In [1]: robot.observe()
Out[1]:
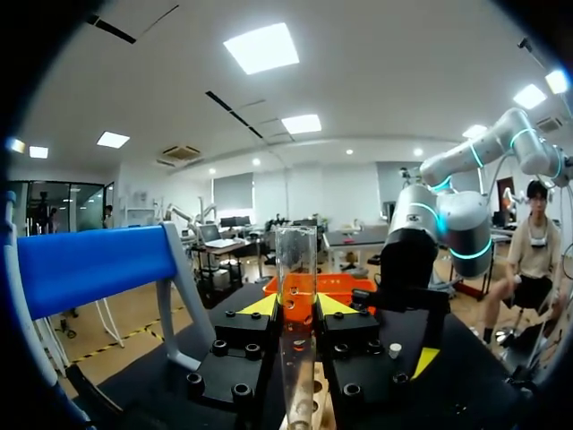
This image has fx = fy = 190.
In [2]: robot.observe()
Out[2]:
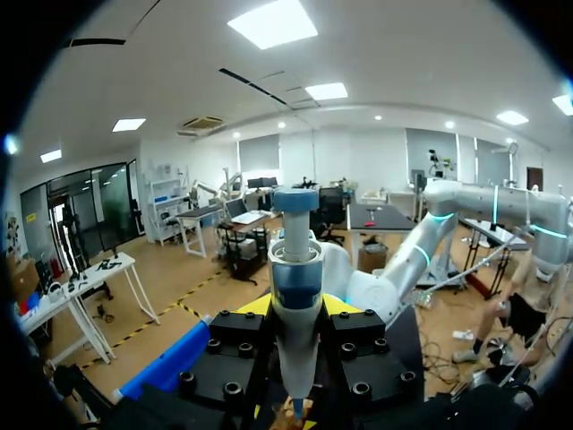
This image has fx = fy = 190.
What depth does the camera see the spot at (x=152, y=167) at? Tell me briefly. Roughly 3.57 m.
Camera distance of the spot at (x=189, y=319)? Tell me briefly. Roughly 1.56 m.
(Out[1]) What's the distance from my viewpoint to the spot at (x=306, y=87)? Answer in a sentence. I'd estimate 1.94 m.
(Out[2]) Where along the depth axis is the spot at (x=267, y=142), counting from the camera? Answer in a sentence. Its depth is about 5.55 m.
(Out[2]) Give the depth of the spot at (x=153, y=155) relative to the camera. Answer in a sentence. I'd estimate 3.54 m.
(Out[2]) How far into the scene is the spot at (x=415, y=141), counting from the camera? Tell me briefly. 4.06 m.
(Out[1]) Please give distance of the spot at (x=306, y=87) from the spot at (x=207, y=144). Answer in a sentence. My estimate is 2.39 m.
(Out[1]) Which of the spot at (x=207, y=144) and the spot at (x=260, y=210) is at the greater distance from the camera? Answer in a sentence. The spot at (x=260, y=210) is more distant.
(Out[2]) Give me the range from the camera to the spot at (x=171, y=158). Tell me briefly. Somewhere near 4.03 m.
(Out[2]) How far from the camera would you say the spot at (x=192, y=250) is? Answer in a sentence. I'd say 3.33 m.
